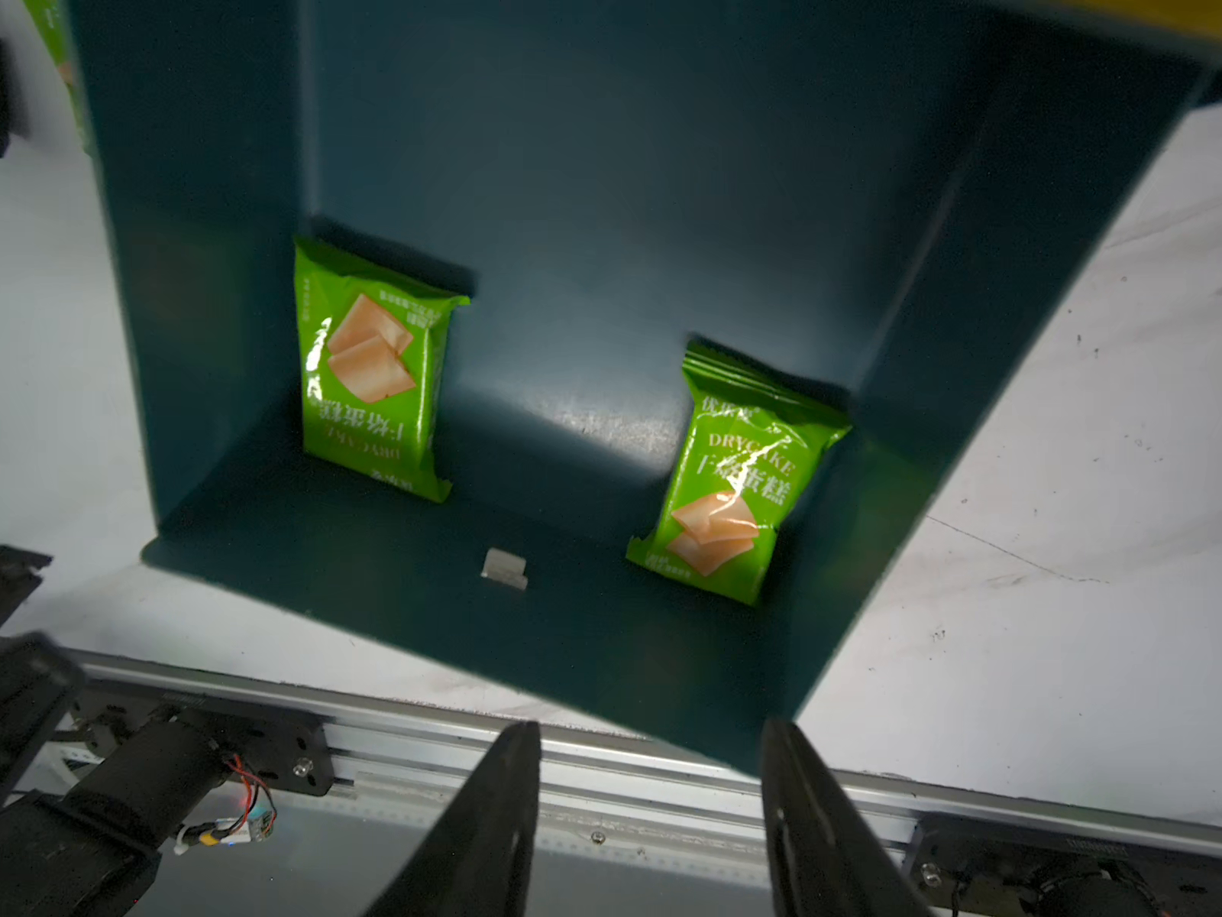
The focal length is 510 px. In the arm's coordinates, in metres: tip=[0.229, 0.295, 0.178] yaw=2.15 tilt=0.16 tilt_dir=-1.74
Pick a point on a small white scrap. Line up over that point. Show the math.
Small white scrap: pixel (504, 568)
Where the gripper would land: (689, 499)
Offset right in the picture ≈ -0.071 m
Offset up in the picture ≈ -0.026 m
Picture right, in the arm's axes = (cos(yaw), sin(yaw)) = (cos(2.15), sin(2.15)) = (-0.547, 0.837)
Picture up, in the arm's axes = (-sin(yaw), cos(yaw)) = (-0.837, -0.547)
Move = offset right × picture right + offset up × picture up = -0.071 × (-0.547, 0.837) + (-0.026) × (-0.837, -0.547) = (0.061, -0.045) m
Target = tip + move = (0.229, 0.295) + (0.061, -0.045) = (0.290, 0.250) m
Distance to move = √(0.061² + (-0.045)²) = 0.076 m
Lined up to begin with (within 0.02 m)? 0.076 ≥ 0.02, so no
